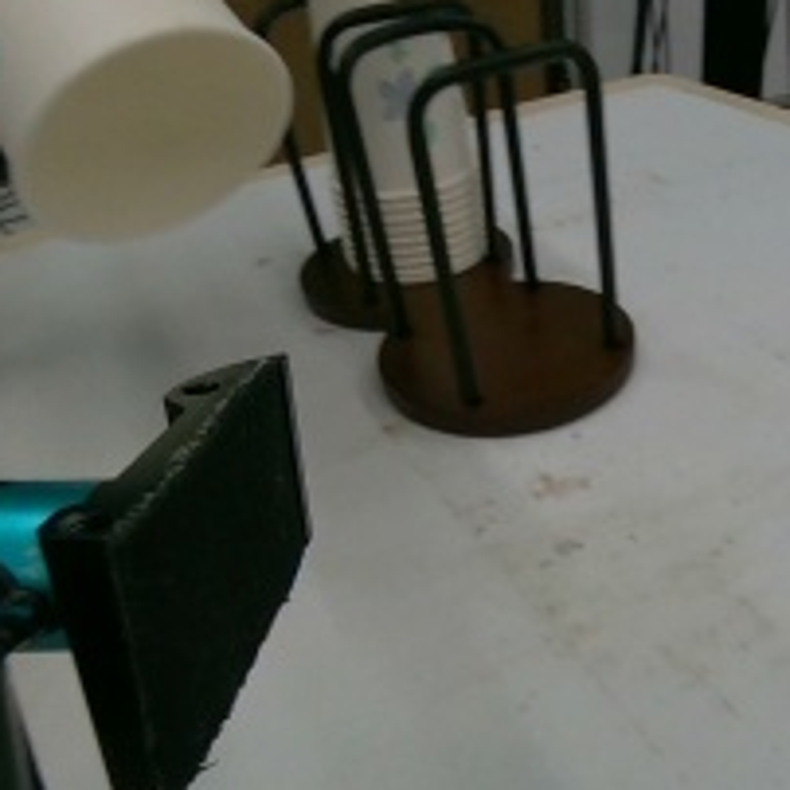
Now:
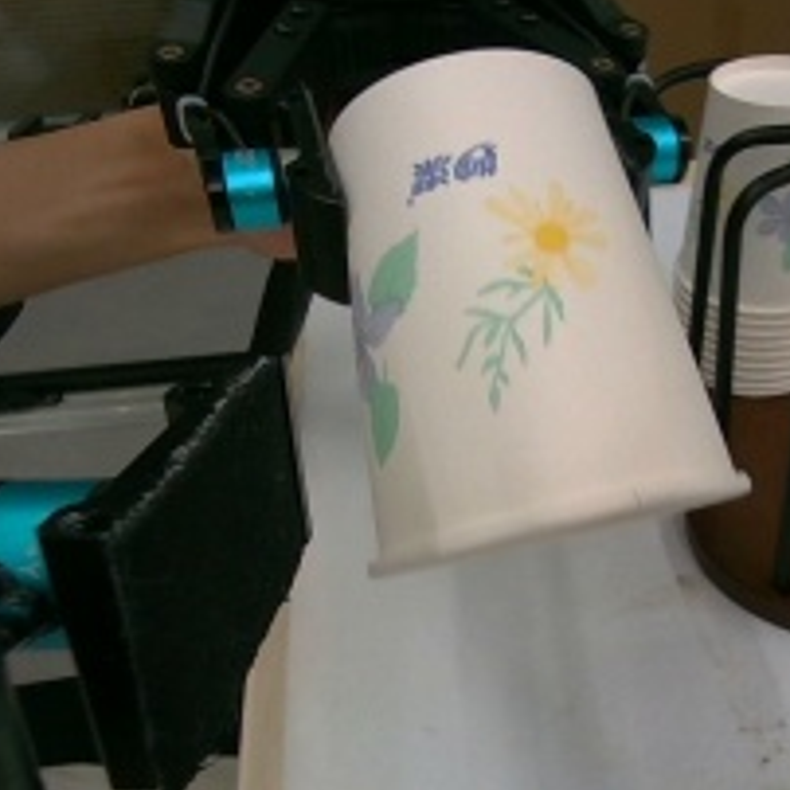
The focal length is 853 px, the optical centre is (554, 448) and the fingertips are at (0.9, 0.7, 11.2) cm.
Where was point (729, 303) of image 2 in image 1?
[370, 192]
